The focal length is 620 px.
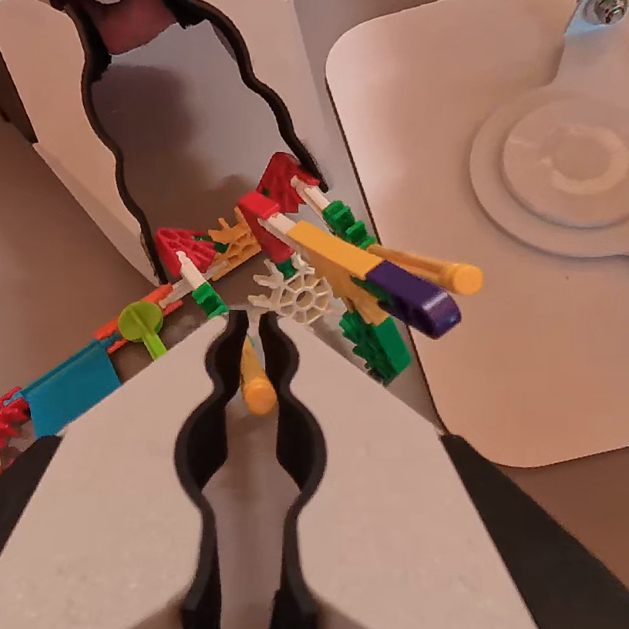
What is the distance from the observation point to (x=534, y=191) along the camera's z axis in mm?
265

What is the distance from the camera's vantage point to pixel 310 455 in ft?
0.318

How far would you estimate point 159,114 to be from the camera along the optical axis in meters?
0.312

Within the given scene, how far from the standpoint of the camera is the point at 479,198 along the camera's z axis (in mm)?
270

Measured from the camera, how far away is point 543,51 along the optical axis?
30.8 centimetres

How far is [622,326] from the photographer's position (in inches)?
9.68

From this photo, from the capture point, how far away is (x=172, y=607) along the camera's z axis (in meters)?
0.064
